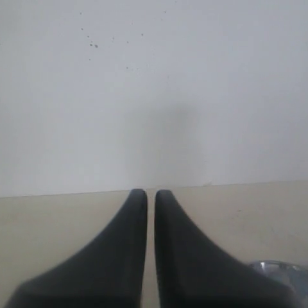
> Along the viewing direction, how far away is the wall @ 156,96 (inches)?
26.1 inches
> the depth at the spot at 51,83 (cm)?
60.0 centimeters
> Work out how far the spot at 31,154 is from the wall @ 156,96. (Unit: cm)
28.3 centimeters
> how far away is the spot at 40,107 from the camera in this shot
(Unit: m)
0.614 meters
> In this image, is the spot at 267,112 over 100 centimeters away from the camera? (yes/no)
no
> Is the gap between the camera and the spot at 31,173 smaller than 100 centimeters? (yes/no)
yes
